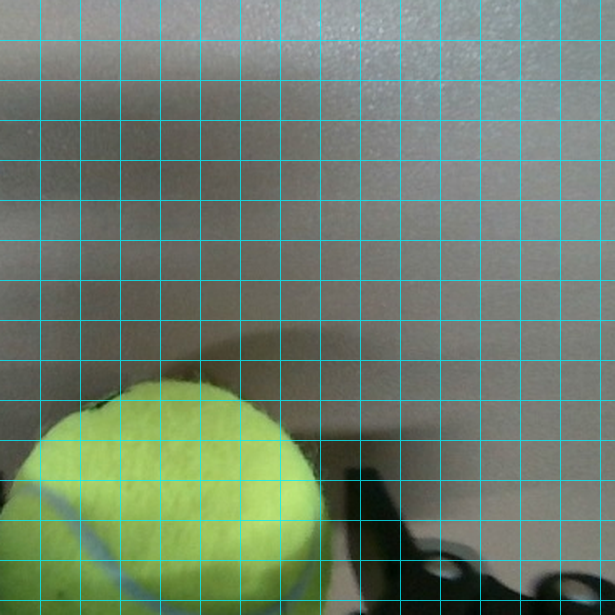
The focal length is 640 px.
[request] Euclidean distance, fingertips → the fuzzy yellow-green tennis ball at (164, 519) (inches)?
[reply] 2.3 inches
